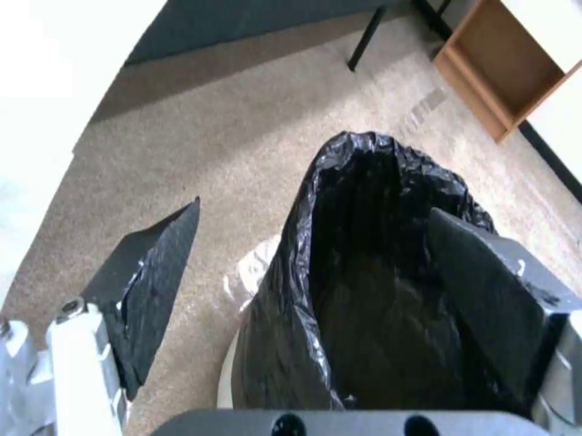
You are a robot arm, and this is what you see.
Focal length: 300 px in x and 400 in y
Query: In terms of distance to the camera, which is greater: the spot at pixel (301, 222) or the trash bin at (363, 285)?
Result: trash bin at (363, 285)
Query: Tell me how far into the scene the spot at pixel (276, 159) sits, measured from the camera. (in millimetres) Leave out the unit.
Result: 607
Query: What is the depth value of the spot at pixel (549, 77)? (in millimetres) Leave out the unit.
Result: 1278
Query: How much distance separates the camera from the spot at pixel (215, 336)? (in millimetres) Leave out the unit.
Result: 410
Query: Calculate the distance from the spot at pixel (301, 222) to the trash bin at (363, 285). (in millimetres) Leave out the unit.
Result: 205
